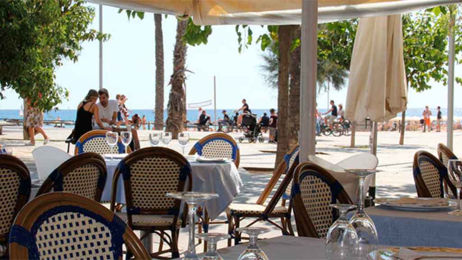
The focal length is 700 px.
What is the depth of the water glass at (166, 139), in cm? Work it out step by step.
Edge pixels: (166, 131), (166, 146)
Actual size ≈ 14.2 cm
Size in the image = 146 − 131 = 15 px
Depth = focal length × actual size / size in the image = 700 × 14.2 / 15 = 662.7 cm
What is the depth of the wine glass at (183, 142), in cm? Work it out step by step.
Edge pixels: (184, 132), (182, 154)
Actual size ≈ 22.4 cm
Size in the image = √((184 − 182)² + (154 − 132)²) = 22 px
Depth = focal length × actual size / size in the image = 700 × 22.4 / 22 = 712.7 cm
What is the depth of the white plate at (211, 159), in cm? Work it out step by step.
Edge pixels: (195, 159), (226, 161)
Actual size ≈ 28.1 cm
Size in the image = √((226 − 195)² + (161 − 159)²) = 31 px
Depth = focal length × actual size / size in the image = 700 × 28.1 / 31 = 634.5 cm
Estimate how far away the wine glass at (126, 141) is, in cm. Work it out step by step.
Edge pixels: (129, 131), (125, 152)
Actual size ≈ 20.2 cm
Size in the image = √((129 − 125)² + (152 − 131)²) = 21 px
Depth = focal length × actual size / size in the image = 700 × 20.2 / 21 = 673.3 cm
